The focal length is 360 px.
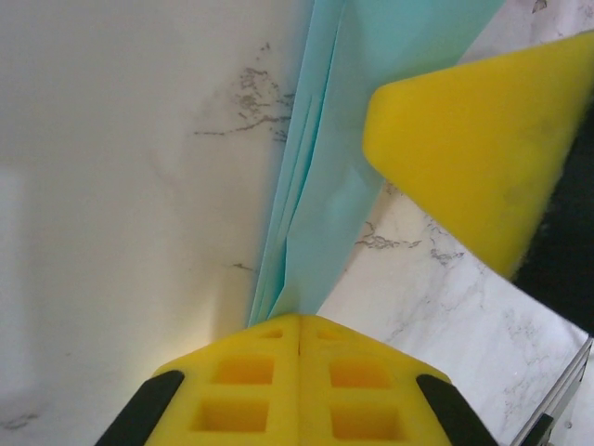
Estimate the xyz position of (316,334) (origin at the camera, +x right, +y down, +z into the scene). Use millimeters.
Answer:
(4, 24, 79)

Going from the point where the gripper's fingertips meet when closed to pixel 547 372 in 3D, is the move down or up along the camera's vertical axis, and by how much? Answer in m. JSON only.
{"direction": "down", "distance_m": 0.119}

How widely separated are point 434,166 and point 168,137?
46 mm

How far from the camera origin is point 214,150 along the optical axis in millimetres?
68

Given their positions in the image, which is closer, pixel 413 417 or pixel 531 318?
pixel 413 417

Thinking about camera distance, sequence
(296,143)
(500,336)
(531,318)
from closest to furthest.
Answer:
(296,143) → (500,336) → (531,318)

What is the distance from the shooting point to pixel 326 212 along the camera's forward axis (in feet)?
0.298

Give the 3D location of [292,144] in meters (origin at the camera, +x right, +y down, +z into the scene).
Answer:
(-0.001, -0.017, 0.080)

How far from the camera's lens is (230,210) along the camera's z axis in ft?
0.242

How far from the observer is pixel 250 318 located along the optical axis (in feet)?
0.275

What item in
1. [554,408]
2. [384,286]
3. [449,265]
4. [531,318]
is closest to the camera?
[384,286]

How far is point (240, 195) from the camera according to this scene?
7.4cm

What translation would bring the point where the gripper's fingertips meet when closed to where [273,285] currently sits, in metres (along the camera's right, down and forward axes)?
(-0.006, -0.014, -0.009)

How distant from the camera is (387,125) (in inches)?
2.78

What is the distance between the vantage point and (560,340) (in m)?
0.361

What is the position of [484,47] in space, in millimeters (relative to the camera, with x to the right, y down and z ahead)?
(66, -61, 126)

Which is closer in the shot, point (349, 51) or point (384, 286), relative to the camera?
point (349, 51)

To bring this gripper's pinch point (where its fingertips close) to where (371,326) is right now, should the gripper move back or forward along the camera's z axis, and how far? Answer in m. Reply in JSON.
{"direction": "forward", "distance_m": 0.024}

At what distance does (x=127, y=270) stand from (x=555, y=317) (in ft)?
1.212

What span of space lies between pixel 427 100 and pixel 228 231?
45 mm

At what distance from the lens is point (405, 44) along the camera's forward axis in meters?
0.093

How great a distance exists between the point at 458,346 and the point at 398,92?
149 millimetres

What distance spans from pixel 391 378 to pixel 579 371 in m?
0.625

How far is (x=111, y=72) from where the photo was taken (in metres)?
0.054

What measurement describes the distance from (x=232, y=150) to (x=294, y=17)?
30 millimetres

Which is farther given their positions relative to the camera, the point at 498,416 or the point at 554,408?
the point at 554,408

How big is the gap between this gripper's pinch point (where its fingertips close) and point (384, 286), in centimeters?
3.8
